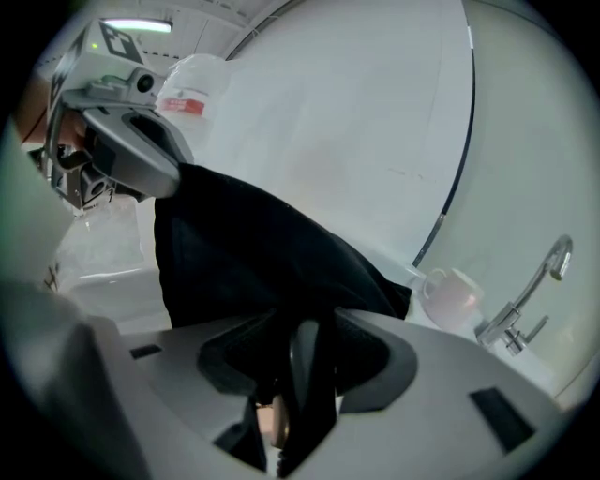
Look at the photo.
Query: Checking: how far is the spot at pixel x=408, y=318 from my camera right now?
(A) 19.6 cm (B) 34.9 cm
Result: (A)
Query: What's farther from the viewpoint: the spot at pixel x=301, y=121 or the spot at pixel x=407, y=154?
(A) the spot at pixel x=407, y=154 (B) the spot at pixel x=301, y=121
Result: (B)
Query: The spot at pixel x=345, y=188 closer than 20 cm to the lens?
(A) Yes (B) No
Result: (B)
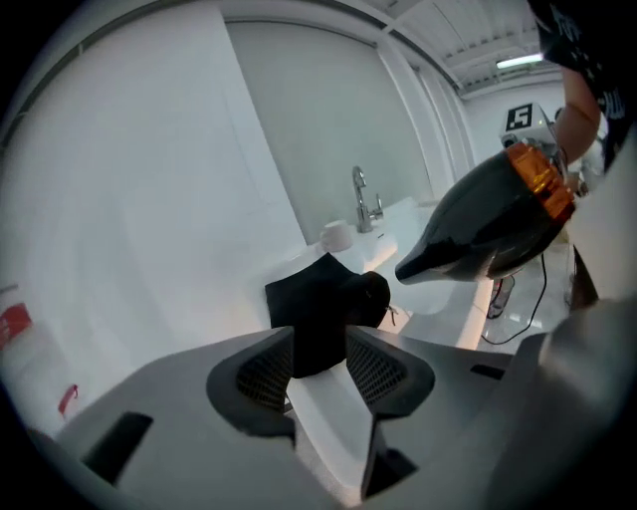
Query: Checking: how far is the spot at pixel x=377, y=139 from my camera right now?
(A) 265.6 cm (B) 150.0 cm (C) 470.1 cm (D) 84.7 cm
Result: (D)
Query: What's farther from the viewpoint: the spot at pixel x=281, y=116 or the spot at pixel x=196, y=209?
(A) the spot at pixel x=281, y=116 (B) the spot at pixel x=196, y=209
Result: (A)
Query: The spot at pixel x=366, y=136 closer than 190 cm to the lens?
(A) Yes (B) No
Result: (A)
